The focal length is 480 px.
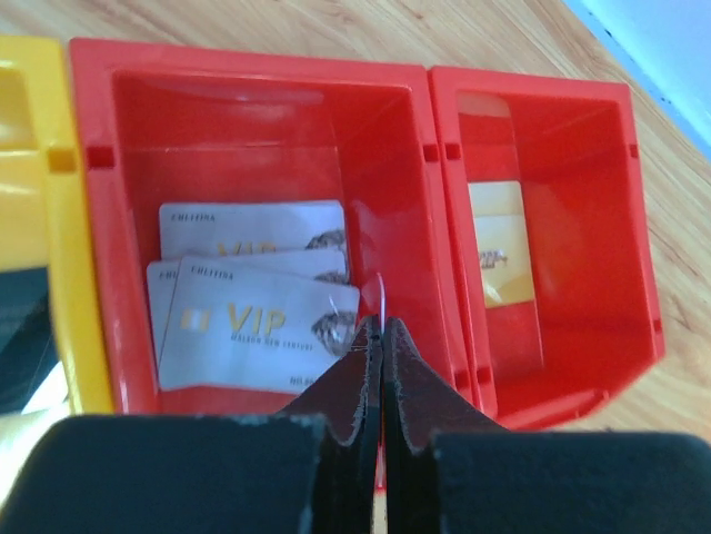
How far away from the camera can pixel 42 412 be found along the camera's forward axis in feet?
0.635

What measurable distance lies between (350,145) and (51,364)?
0.521 feet

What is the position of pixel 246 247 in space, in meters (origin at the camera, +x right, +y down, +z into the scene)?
(-0.050, -0.009, 0.225)

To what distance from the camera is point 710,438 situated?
36.3 cm

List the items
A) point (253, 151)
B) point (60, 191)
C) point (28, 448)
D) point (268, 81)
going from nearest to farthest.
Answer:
point (60, 191), point (268, 81), point (28, 448), point (253, 151)

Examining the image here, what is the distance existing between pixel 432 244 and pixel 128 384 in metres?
0.112

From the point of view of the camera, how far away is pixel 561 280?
0.278 metres

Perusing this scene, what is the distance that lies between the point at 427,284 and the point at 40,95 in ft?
0.449

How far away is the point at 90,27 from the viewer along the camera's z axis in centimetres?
21.6

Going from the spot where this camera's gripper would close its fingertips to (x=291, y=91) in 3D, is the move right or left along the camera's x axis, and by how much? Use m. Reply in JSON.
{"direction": "left", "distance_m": 0.031}

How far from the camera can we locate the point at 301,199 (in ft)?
0.797

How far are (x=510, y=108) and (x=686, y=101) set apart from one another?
26.2 cm

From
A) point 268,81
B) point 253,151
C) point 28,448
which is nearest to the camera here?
point 268,81

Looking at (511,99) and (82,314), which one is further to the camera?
(511,99)

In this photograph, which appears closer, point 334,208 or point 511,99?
point 511,99

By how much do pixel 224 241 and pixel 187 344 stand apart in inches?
1.88

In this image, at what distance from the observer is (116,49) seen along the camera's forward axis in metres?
0.144

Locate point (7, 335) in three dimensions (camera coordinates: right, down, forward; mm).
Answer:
(-133, 26, 191)

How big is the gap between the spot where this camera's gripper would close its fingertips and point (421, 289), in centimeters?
4.8

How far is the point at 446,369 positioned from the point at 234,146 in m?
0.141

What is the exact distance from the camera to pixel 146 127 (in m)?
0.193

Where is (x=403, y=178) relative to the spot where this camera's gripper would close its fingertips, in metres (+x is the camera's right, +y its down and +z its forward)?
(0.012, -0.055, 0.046)

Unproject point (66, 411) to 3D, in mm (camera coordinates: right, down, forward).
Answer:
(-115, 57, 196)

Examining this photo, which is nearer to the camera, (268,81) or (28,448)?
(268,81)

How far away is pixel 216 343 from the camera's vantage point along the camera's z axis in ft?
0.707

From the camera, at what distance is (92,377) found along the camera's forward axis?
13.9cm

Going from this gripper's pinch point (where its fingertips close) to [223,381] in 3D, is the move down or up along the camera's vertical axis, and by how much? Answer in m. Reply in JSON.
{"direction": "down", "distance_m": 0.032}
